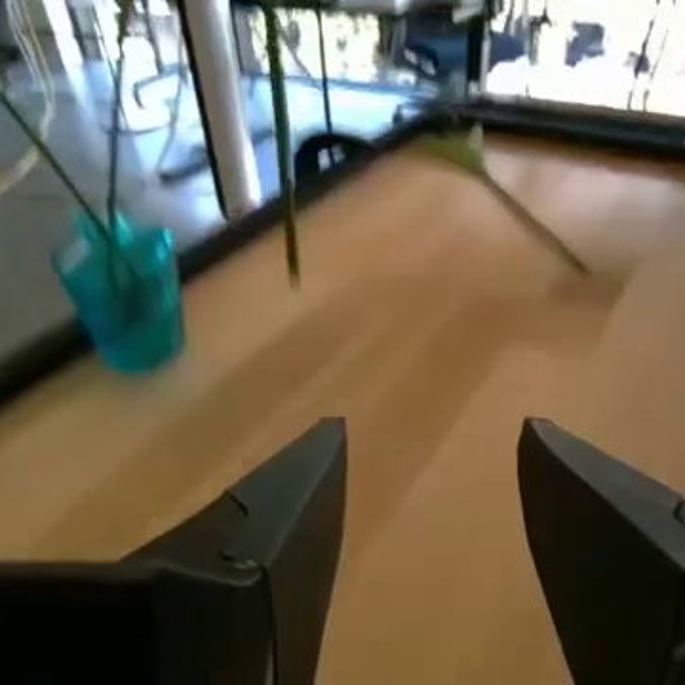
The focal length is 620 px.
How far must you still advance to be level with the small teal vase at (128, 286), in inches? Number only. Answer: 9.8
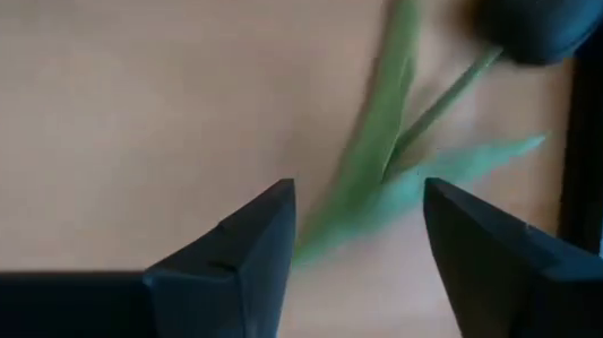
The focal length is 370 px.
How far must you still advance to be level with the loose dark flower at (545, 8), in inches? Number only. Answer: 1.2
